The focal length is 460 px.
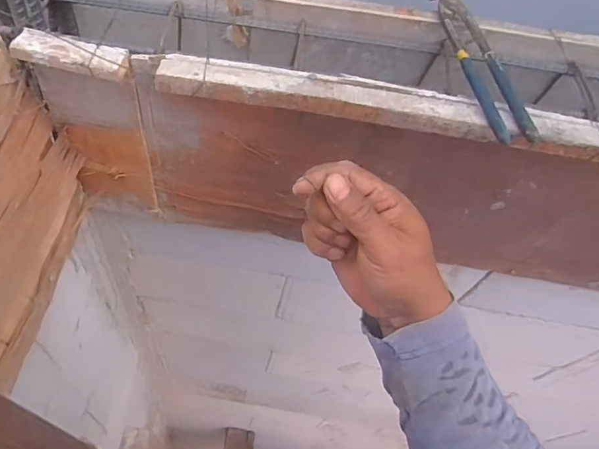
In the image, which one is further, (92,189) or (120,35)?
(92,189)

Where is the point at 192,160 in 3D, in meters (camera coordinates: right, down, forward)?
(-0.136, -0.081, 0.566)

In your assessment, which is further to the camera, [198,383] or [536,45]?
[198,383]

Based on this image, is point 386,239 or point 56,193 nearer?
point 386,239

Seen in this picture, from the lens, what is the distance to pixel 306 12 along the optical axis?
1.657 feet

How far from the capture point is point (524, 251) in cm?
67.6

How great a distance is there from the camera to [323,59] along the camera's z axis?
563 mm

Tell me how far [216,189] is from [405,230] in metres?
0.333

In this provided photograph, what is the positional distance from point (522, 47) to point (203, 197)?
431 millimetres

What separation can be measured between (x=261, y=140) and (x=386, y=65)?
0.615 ft

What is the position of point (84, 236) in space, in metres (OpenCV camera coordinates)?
(-0.346, 0.019, 0.713)

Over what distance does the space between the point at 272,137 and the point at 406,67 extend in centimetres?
19.5

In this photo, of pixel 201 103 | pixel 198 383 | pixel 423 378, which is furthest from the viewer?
pixel 198 383

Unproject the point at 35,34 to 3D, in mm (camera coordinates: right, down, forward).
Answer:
(-263, -189, 419)

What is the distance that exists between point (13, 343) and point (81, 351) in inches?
11.84

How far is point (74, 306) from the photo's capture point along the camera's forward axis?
0.720m

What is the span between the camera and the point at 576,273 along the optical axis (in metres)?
0.736

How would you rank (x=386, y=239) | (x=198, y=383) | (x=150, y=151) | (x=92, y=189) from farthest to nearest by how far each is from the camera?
(x=198, y=383) → (x=92, y=189) → (x=150, y=151) → (x=386, y=239)

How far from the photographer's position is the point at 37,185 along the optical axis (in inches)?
19.39

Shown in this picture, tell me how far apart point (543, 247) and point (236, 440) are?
175.8 centimetres

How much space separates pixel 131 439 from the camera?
1.789 ft

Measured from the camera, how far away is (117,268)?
0.880m

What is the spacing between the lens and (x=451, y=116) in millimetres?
441
